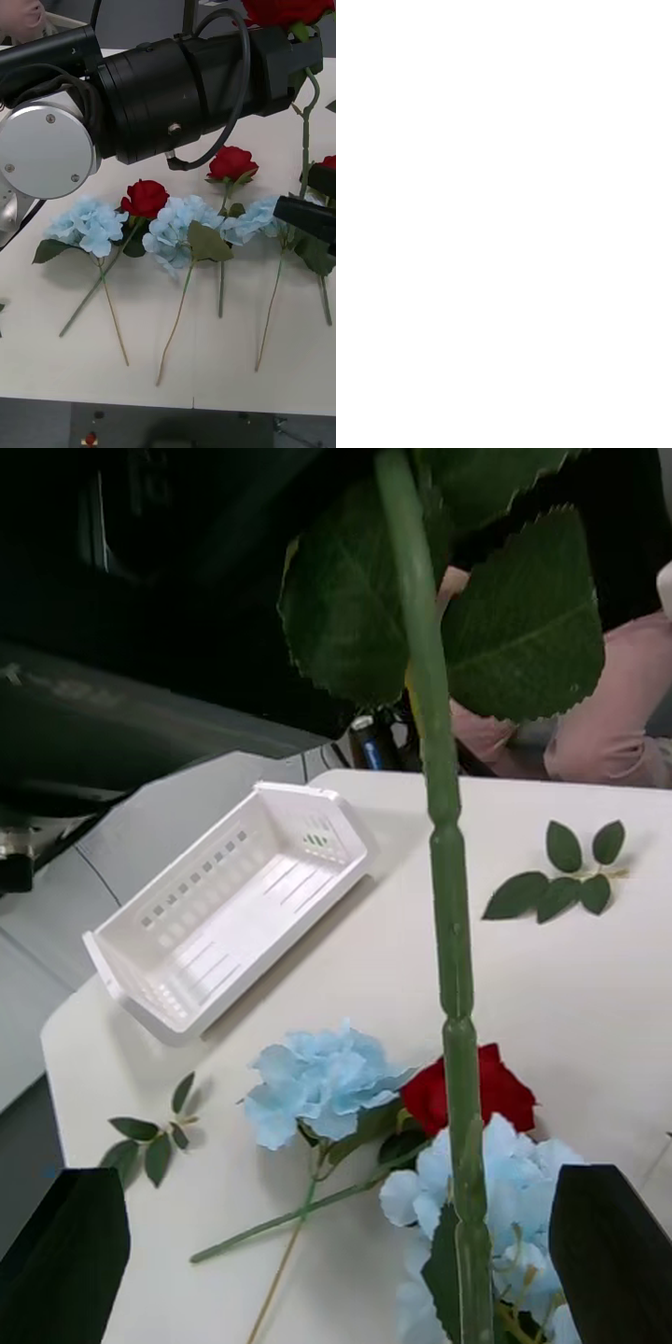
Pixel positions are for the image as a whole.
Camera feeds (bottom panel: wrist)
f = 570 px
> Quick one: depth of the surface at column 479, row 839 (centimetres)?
69.4 centimetres
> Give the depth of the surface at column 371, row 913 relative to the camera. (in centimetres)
70.1 centimetres
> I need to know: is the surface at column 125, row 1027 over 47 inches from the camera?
No
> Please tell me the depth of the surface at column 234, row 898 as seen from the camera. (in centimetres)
91.6 centimetres
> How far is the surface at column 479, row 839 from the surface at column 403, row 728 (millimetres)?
502 millimetres
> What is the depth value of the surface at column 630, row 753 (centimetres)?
121.4 centimetres
